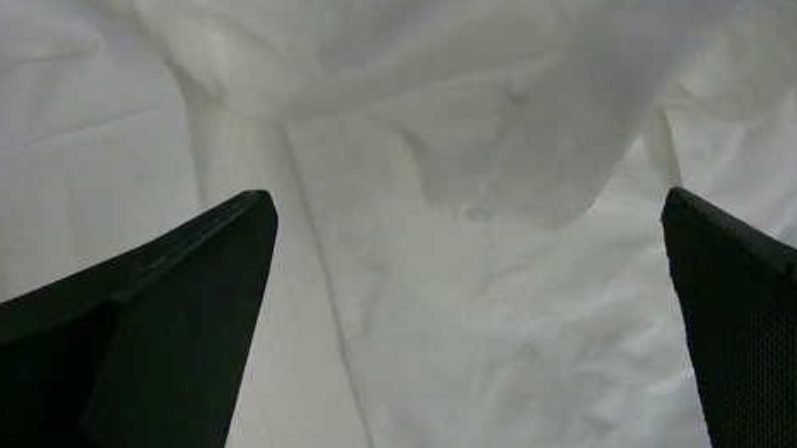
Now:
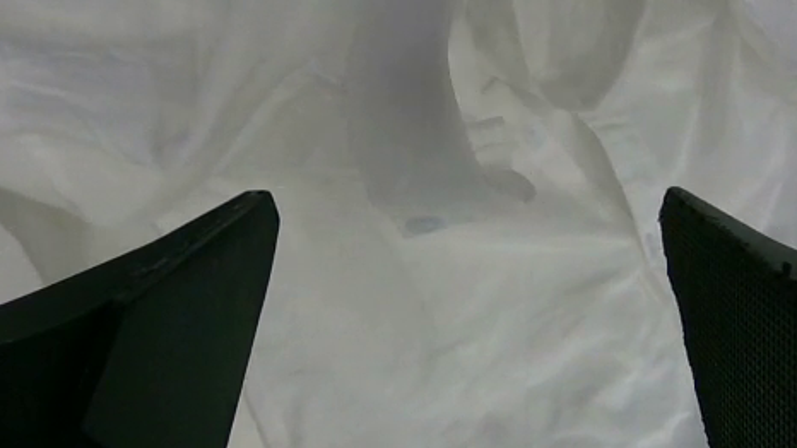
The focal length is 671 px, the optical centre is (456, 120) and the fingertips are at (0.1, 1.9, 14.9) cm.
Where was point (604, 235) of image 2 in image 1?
[653, 201]
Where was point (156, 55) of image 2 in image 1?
out of view
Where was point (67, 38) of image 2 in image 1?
out of view
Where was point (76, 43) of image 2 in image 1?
out of view
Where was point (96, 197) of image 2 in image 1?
[244, 89]
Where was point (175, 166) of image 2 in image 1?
[332, 84]
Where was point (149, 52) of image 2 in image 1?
out of view
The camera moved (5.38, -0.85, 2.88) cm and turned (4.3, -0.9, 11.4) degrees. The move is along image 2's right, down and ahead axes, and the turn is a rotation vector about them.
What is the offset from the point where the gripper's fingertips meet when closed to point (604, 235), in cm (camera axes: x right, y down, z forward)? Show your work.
In image 1: (653, 201)
Lens distortion: small
Without the rotation = (653, 201) rotated by (-4.3, 0.9, -11.4) degrees = (684, 210)
Parallax in x = 684 - 604 = 80 px
Pixels from centre = 684 - 456 = 228 px
Depth = (focal length * move right - pixels from centre * move ahead) / parallax = (671 * 5.38 - 228 * 2.88) / 80 = (3609.98 - 656.64) / 80 = 2953.34 / 80 = 36.9 cm
Right of the camera = (x - centre x) * depth / focal length = (604 - 456) * 36.9 / 671 = 8.1 cm
Down from the camera = (y - centre y) * depth / focal length = (235 - 120) * 36.9 / 671 = 6.3 cm
From the fingertips = (right, down, depth) - fingertips = (8.1, 6.3, 36.9) - (0.1, 1.9, 14.9) = (8.0, 4.4, 22.0) cm
If I closed now, would that point be between the fingertips? no
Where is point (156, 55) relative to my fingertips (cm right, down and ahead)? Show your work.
In image 1: out of view, so can't triangulate
Depth ≈ 26.3 cm
Right of the camera ≈ -11.9 cm
Down from the camera ≈ -2.6 cm
From the fingertips = (right, down, depth) - fingertips = (-11.9, -2.6, 26.3) - (0.1, 1.9, 14.9) = (-12.0, -4.5, 11.4) cm
If I closed now, would that point be between the fingertips? no
